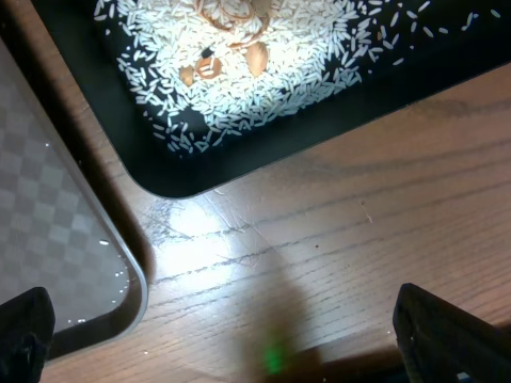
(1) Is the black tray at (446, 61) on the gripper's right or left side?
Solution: right
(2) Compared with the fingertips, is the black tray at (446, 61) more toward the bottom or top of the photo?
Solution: top
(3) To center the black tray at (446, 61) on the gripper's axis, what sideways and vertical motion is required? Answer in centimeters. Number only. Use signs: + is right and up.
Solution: (11.8, 5.8)
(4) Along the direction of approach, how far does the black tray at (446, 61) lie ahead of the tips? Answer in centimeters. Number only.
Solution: 11.7
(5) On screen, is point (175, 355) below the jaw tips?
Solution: yes
